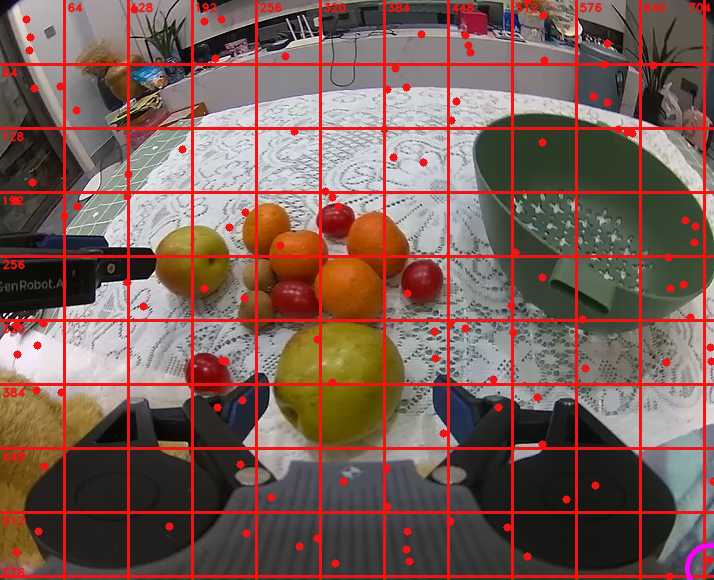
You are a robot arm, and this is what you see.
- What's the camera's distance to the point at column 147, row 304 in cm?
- Roughly 28 cm.
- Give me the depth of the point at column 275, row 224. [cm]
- Roughly 26 cm.
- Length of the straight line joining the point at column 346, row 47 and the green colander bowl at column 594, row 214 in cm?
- Roughly 160 cm.
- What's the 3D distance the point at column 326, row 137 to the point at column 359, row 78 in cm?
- Roughly 140 cm.
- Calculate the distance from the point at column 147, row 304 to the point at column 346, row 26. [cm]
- Roughly 188 cm.
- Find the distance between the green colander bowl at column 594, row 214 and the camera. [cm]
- Roughly 25 cm.
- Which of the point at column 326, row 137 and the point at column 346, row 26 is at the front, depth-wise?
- The point at column 326, row 137.
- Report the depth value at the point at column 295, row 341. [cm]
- Roughly 17 cm.
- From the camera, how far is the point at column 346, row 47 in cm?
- Roughly 131 cm.
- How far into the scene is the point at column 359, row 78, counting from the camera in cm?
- Roughly 145 cm.
